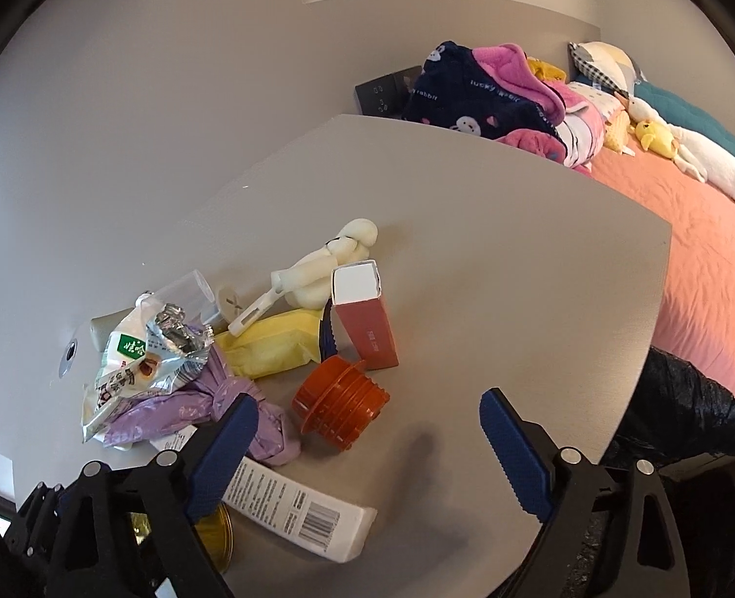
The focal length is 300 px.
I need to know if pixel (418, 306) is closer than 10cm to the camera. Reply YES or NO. NO.
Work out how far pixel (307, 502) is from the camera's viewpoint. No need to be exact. 10cm.
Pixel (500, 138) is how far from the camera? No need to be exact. 35cm.
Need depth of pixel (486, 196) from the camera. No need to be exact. 22cm.
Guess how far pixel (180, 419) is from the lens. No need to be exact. 13cm.
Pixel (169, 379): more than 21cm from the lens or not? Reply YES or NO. NO.
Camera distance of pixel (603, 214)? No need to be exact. 18cm.
